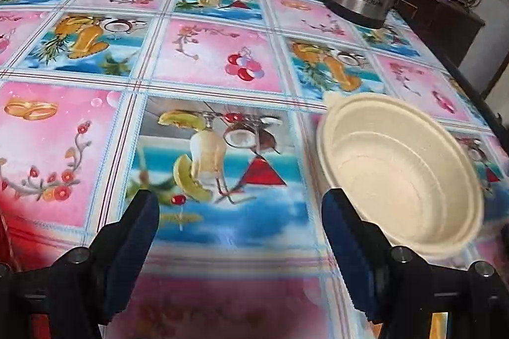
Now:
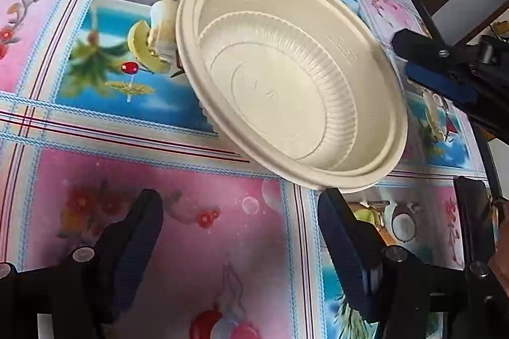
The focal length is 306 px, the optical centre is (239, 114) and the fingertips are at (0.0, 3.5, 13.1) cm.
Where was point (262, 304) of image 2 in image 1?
out of view
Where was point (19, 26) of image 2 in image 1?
[77, 170]
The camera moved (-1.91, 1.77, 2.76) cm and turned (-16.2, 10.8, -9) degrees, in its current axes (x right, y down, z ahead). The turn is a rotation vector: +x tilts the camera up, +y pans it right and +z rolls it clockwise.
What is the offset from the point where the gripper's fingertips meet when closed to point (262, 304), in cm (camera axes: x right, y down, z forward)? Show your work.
In image 1: out of view, so can't triangulate
Depth ≈ 12.6 cm
Right of the camera ≈ 1.1 cm
Down from the camera ≈ 9.2 cm
From the fingertips = (right, down, depth) - fingertips = (1.1, 9.2, 12.6) - (0.0, 3.5, 13.1) = (1.1, 5.7, -0.5) cm
Between the fingers? no
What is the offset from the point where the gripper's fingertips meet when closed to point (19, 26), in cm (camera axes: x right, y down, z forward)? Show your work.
In image 1: (77, 170)
Lens distortion: too large to triangulate
Depth ≈ 13.6 cm
Right of the camera ≈ -12.6 cm
Down from the camera ≈ -5.0 cm
From the fingertips = (right, down, depth) - fingertips = (-12.6, -5.0, 13.6) - (0.0, 3.5, 13.1) = (-12.6, -8.5, 0.5) cm
Between the fingers? no
